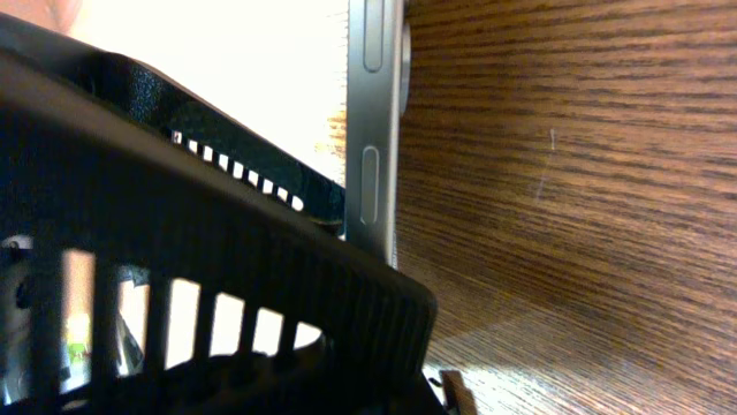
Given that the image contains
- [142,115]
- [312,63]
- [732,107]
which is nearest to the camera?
[732,107]

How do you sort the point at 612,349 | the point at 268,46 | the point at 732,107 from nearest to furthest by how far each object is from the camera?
the point at 732,107 → the point at 612,349 → the point at 268,46

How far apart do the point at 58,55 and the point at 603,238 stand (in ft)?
0.422

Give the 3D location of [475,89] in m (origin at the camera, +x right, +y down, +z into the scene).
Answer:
(0.028, -0.030, 0.096)

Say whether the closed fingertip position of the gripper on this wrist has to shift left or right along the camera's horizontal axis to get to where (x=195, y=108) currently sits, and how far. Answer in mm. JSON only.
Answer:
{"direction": "left", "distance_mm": 48}

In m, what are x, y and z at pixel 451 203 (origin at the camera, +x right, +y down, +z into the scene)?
(0.025, -0.001, 0.109)

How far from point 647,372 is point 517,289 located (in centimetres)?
3.1

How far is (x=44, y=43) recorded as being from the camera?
79 millimetres

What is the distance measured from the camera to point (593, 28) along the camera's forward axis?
7.5 cm

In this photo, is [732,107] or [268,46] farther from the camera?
[268,46]

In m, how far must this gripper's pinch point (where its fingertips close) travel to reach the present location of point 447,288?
0.035

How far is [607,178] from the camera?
78 mm

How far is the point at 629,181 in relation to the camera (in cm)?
7.6

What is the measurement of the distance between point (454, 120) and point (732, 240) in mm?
63

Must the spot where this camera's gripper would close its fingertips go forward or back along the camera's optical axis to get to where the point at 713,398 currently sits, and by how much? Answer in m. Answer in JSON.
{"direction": "back", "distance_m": 0.022}

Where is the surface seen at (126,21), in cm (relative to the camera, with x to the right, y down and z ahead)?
(-20.2, -15.6, 31.2)

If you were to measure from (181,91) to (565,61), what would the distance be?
0.098 m

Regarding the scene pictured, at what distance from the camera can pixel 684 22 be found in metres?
0.065

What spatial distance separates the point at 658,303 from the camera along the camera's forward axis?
7.6cm

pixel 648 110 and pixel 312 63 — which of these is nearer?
pixel 648 110

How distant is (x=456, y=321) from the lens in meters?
0.116

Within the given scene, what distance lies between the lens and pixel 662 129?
70mm

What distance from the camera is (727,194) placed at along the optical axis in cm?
6.5

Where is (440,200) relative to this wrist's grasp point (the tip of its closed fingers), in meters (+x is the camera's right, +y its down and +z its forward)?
(0.023, -0.037, 0.016)

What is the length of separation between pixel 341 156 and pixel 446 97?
4.9 centimetres

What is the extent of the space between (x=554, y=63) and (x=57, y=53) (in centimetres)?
11.2
